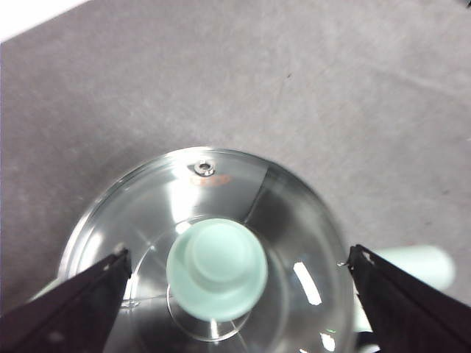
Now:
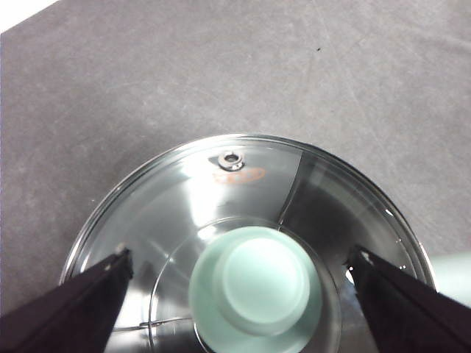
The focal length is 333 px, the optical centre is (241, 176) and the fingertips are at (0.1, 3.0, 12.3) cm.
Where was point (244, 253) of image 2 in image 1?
[209, 233]
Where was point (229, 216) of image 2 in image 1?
[202, 214]
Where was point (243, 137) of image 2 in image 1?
[215, 151]
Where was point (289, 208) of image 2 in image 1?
[254, 211]
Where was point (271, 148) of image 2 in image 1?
[238, 160]
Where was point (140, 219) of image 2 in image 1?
[128, 213]
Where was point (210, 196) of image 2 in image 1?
[187, 196]
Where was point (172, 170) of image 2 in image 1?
[156, 174]
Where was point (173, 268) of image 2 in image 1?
[152, 257]
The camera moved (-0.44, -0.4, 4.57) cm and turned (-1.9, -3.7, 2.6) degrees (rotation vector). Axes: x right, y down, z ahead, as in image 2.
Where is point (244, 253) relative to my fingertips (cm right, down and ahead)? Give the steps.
Match in image 1: (209, 233)
Lens distortion: small
Without the rotation = (209, 233) rotated by (1.9, 3.7, -2.6) degrees = (233, 222)
Parallax in y = 222 - 253 = -31 px
Pixels from centre = 222 - 176 = 46 px
Depth = (focal length * move down - pixels from centre * move ahead) / parallax = (333 * (-0.4) - 46 * 4.57) / (-31) = (-133.2 - 210.22) / (-31) = -343.42 / (-31) = 11.1 cm
Right of the camera = (x - centre x) * depth / focal length = (244 - 241) * 11.1 / 333 = 0.1 cm
Down from the camera = (y - centre y) * depth / focal length = (253 - 176) * 11.1 / 333 = 2.6 cm
Offset = (right, down, depth) - fingertips = (0.1, 2.6, 11.1) - (0.1, 3.0, 12.3) = (0.0, -0.4, -1.2) cm
Between the fingers? yes
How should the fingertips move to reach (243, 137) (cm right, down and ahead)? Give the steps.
Match in image 1: (215, 151)
Lens distortion: small
Without the rotation = (215, 151) rotated by (1.9, 3.7, -2.6) degrees = (235, 141)
Parallax in x = 235 - 243 = -8 px, too small to triangulate
Estimated depth: about 17.4 cm
Right of the camera = (x - centre x) * depth / focal length = (243 - 241) * 17.4 / 333 = 0.1 cm
Down from the camera = (y - centre y) * depth / focal length = (137 - 176) * 17.4 / 333 = -2.0 cm
Offset = (right, down, depth) - fingertips = (0.1, -2.0, 17.4) - (0.1, 3.0, 12.3) = (0.0, -5.0, 5.1) cm
Between the fingers? no
